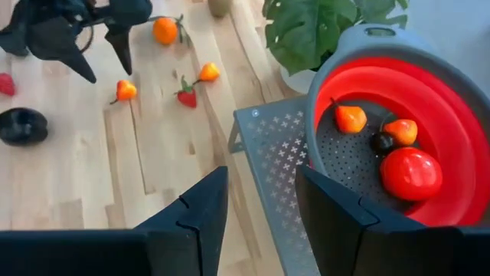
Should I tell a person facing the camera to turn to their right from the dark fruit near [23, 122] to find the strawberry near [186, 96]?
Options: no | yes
no
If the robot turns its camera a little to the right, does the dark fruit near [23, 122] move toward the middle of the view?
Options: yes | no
no
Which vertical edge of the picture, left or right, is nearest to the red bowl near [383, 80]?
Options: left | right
right
